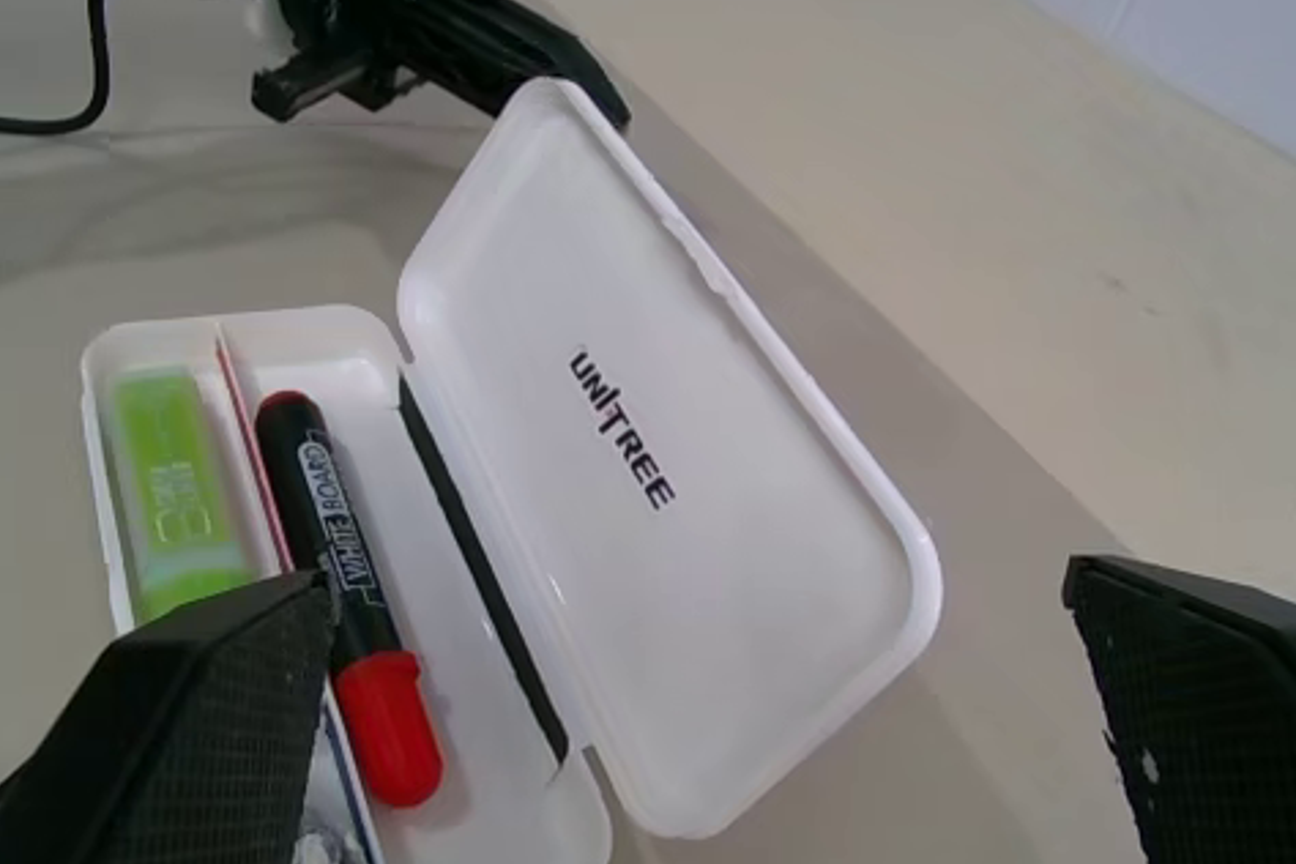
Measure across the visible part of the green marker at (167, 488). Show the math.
Real size ≈ 2.4 cm
Opposite edges: (124, 502), (218, 473)
Size in the image = √((218 - 124)² + (502 - 473)²) = 98 px
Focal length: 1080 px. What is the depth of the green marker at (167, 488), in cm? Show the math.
Distance from the camera = focal length · real size / size in the image = 1080 · 2.4 / 98 = 26.4 cm
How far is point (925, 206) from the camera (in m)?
0.490
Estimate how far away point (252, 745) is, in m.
0.080
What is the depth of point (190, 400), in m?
0.296
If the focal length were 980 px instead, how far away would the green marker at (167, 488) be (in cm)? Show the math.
Distance from the camera = focal length · real size / size in the image = 980 · 2.4 / 98 = 24.0 cm
